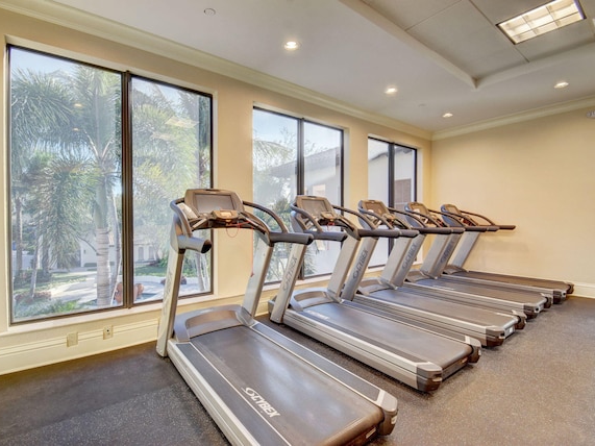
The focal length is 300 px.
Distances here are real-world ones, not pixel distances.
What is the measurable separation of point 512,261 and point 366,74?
4.67 metres

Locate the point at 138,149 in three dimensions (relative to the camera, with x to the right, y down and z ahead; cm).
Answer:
(-181, -83, 333)

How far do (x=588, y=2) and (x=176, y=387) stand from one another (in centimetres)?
519

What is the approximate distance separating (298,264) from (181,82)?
8.44 feet

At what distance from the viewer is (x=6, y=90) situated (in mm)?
2602

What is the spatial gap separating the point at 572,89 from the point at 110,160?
21.7ft

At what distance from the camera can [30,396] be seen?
2.15m

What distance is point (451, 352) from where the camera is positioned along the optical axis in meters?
2.56

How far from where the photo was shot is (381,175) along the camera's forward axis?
6.49m

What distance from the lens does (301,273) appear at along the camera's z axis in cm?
486

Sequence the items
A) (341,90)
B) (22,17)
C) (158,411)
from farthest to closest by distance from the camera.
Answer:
(341,90) > (22,17) > (158,411)

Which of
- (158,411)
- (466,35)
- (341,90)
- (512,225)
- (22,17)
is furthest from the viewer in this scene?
(512,225)

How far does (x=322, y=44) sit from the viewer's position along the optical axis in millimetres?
3376

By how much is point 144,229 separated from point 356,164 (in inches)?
146

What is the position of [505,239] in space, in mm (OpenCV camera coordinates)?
(4121, 321, 6098)

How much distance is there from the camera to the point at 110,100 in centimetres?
316

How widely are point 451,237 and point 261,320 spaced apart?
3.79m

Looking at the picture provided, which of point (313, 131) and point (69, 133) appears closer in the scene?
point (69, 133)

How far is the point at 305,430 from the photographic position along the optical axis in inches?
62.3

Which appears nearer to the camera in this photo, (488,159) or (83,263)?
(83,263)

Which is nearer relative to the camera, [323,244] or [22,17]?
[22,17]

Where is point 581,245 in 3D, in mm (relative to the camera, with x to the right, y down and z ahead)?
(4781, 378, 5228)

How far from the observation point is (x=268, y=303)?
3.99 metres
